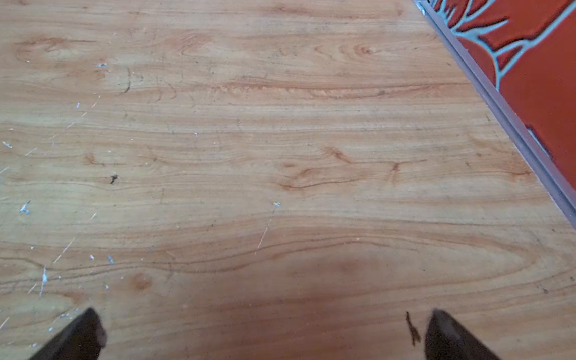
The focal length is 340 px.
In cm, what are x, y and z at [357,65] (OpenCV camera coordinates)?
(6.1, -9.6, 29.7)

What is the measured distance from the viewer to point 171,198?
200 millimetres

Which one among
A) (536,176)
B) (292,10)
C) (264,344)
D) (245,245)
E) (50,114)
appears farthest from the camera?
(292,10)

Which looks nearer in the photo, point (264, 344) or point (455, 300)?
point (264, 344)

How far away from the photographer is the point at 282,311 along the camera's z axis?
0.584 feet

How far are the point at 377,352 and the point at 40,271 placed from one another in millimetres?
169

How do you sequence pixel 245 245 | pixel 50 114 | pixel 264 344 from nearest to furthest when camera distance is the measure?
pixel 264 344, pixel 245 245, pixel 50 114

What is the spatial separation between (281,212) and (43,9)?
10.94 inches

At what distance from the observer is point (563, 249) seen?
22.6 cm

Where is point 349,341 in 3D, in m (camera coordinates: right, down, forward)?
(0.028, 0.071, 0.176)

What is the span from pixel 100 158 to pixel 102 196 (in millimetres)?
27

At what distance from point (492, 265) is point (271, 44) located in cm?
22.4

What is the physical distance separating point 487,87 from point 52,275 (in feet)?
1.392

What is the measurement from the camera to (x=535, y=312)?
20.1 centimetres

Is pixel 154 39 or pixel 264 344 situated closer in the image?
pixel 264 344

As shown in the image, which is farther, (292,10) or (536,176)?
(292,10)

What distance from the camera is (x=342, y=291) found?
18.9cm

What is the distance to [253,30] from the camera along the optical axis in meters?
0.303

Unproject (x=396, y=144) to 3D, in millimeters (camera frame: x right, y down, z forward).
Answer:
(77, -25, 252)

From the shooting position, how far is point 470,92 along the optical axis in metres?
0.297

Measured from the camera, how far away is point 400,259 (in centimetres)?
20.4

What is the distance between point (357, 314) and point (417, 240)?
5.9 cm

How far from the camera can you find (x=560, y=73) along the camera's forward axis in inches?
12.59
